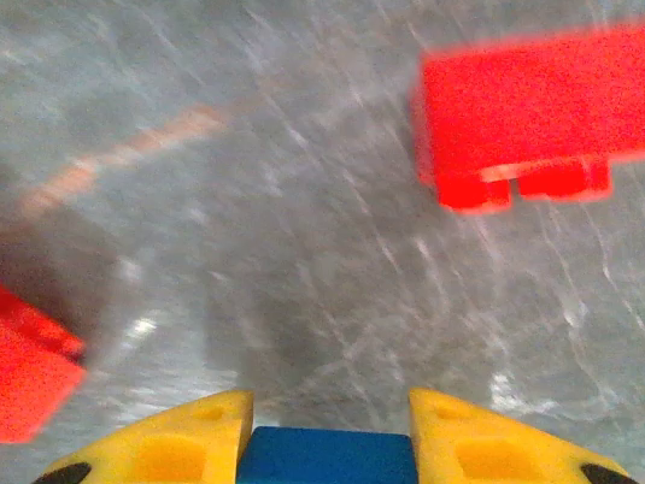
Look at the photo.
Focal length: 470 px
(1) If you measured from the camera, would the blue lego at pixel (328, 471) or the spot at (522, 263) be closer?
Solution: The blue lego at pixel (328, 471).
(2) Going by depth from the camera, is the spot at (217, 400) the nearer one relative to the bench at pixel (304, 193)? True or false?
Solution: True.
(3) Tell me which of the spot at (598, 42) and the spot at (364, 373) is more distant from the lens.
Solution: The spot at (364, 373).
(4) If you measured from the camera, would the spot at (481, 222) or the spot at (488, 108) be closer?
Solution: The spot at (488, 108).
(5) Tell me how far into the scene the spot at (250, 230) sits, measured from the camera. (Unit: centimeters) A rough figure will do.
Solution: Approx. 11 centimeters.
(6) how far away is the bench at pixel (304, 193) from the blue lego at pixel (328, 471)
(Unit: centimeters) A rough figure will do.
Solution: Approx. 6 centimeters.
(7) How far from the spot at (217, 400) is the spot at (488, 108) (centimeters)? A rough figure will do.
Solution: Approx. 7 centimeters.
